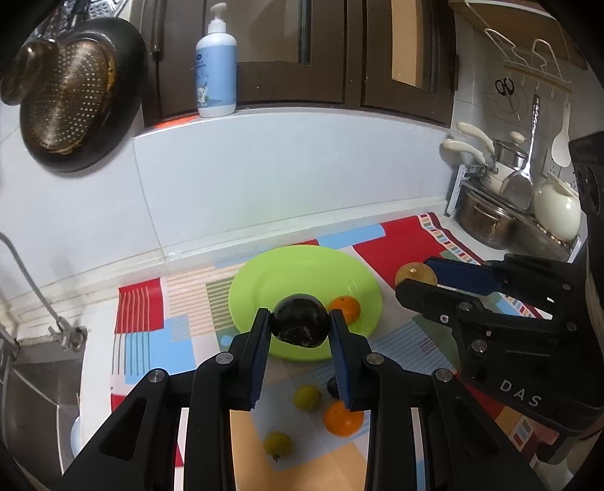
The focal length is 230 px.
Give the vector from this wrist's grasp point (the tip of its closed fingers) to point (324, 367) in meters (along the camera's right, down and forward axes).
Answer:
(0.030, 0.096, 0.121)

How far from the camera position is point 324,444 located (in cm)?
17.6

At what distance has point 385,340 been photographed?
27.8cm

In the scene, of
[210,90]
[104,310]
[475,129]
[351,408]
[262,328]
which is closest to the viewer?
[351,408]

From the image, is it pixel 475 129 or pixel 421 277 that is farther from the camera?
pixel 475 129

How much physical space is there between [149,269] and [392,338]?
38.6 centimetres

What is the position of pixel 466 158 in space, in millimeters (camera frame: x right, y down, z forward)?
(496, -291, 513)

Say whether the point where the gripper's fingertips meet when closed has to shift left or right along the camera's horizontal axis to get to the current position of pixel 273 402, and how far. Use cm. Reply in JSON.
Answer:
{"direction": "left", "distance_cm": 2.8}

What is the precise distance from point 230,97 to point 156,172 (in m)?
0.147

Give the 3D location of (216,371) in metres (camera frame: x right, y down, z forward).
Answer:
(-0.028, 0.039, 0.069)

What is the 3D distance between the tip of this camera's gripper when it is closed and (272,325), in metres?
0.024

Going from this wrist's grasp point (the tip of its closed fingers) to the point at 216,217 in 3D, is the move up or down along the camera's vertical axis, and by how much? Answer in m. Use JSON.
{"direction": "up", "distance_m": 0.096}

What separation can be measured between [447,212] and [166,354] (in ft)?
2.391

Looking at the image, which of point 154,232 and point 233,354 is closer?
point 233,354

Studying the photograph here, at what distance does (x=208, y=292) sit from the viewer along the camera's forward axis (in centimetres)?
34.0

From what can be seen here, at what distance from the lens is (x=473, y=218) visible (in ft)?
1.556

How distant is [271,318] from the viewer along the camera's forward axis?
0.369 ft

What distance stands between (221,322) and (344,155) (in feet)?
1.105

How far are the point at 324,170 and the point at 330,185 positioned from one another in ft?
0.107

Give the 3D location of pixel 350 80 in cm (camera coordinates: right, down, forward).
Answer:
(9.8, -34.1, 34.7)

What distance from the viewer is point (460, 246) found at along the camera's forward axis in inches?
18.09

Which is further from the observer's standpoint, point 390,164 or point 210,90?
point 390,164

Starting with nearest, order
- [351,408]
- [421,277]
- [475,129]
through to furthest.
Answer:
[351,408]
[421,277]
[475,129]

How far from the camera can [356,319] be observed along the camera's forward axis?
28.6cm

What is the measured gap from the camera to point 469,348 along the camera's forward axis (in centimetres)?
7.1

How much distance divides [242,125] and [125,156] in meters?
0.173

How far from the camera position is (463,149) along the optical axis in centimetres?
41.0
